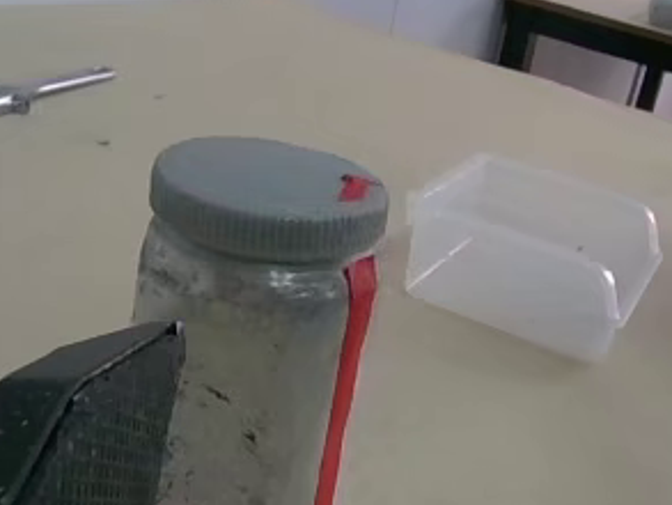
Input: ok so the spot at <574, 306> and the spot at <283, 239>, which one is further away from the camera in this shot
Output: The spot at <574, 306>.
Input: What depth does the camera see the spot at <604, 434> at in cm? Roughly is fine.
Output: About 31 cm.
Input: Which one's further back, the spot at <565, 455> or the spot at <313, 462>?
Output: The spot at <565, 455>.
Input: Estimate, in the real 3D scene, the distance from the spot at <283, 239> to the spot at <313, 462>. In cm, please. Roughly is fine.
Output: About 5 cm.
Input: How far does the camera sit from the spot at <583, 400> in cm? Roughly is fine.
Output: About 33 cm.
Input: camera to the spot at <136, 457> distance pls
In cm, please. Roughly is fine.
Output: About 9 cm.
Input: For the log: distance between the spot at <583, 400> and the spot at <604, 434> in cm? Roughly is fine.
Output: About 2 cm.
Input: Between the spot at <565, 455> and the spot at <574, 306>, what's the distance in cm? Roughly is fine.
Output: About 9 cm.
